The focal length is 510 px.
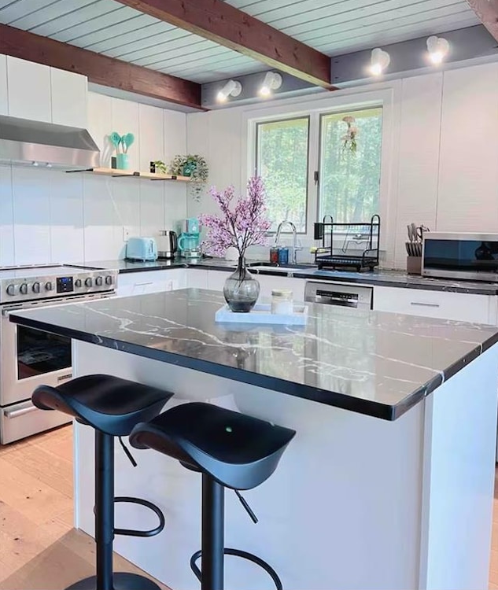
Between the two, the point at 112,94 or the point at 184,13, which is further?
the point at 112,94

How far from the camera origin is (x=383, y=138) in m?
3.72

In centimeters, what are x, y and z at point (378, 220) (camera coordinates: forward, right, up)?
(383, 97, 55)

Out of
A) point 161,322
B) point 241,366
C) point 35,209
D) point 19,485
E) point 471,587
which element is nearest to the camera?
point 471,587

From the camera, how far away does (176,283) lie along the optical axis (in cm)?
414

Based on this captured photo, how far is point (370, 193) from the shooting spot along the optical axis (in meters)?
3.92

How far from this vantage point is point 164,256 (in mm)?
4598

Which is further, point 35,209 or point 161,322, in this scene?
point 35,209

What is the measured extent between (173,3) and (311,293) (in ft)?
6.22

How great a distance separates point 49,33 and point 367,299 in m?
2.64

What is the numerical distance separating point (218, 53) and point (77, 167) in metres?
1.29

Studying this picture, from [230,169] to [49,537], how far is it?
11.0 feet

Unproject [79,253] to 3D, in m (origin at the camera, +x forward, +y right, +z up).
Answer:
(4.09, -1.34, 0.33)

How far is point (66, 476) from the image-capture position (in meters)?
2.61

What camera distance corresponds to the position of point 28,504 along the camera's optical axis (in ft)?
7.71

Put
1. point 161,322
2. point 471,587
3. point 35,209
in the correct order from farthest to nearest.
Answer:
point 35,209 > point 161,322 > point 471,587

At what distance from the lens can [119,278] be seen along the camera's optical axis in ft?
11.9

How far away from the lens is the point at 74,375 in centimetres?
209

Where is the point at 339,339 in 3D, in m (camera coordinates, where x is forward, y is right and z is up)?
(1.59, 0.28, -0.14)

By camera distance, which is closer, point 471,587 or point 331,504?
point 471,587

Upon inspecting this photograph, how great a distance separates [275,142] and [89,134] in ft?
5.19

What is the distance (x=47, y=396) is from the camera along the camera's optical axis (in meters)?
1.51

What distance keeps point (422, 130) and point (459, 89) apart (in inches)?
12.8
